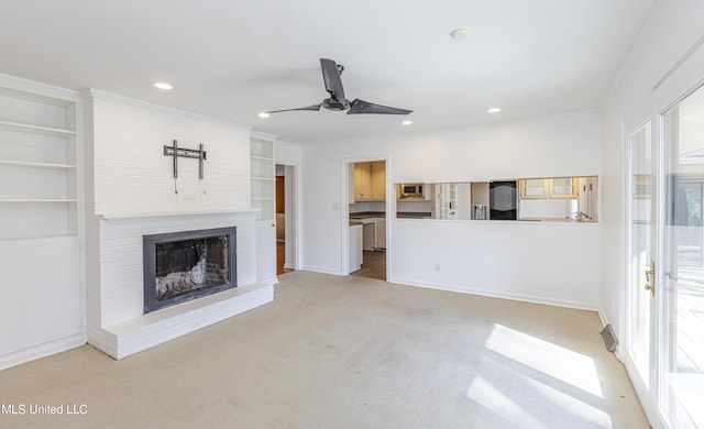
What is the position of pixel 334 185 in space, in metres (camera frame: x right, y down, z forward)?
(-0.31, -0.53, 6.05)

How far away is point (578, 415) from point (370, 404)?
4.35 ft

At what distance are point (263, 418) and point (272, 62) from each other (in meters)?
2.54

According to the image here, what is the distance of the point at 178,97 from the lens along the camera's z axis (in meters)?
3.43

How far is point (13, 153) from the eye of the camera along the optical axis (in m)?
3.01

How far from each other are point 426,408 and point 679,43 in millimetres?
2442

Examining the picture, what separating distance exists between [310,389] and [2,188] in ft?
10.7

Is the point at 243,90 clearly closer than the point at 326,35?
No

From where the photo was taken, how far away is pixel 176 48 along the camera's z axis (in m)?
2.36

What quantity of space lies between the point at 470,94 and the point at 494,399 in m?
2.74

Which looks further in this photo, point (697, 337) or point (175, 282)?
point (175, 282)

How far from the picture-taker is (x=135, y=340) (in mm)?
3061

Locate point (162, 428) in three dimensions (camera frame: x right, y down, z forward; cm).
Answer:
(-116, 130, 201)

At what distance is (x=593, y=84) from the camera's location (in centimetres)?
311

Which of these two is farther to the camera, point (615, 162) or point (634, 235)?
point (615, 162)

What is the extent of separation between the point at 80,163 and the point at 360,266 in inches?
186

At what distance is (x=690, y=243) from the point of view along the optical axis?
160 centimetres

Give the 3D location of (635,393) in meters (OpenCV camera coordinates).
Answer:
(2.00, 1.26, 2.33)

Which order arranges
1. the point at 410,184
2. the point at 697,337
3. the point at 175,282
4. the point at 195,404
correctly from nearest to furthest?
the point at 697,337
the point at 195,404
the point at 175,282
the point at 410,184

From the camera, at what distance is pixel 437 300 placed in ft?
14.7

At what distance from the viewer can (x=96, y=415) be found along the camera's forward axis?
2160 mm

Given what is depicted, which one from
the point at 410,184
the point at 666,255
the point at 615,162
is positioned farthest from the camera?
the point at 410,184

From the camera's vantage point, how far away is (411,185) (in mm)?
5324
